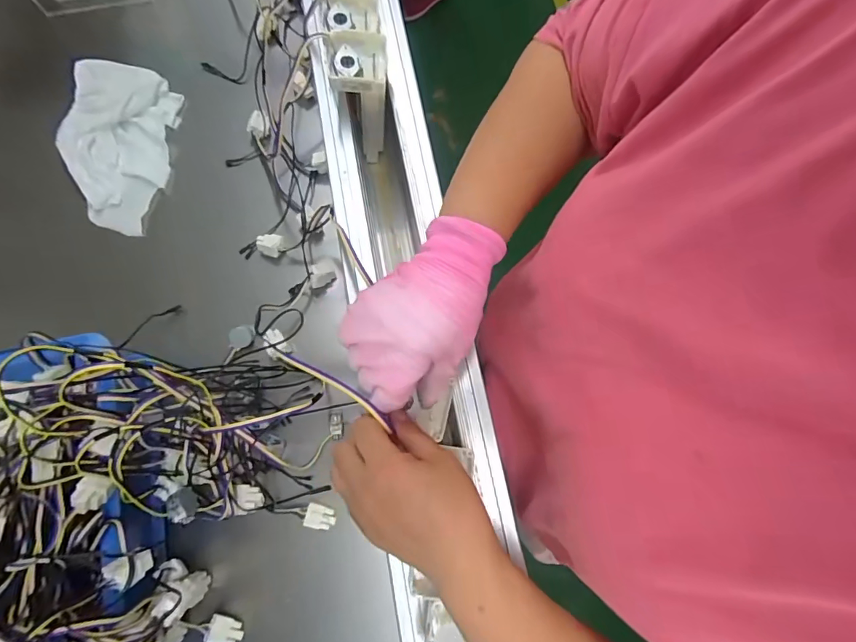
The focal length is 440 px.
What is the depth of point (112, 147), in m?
0.551
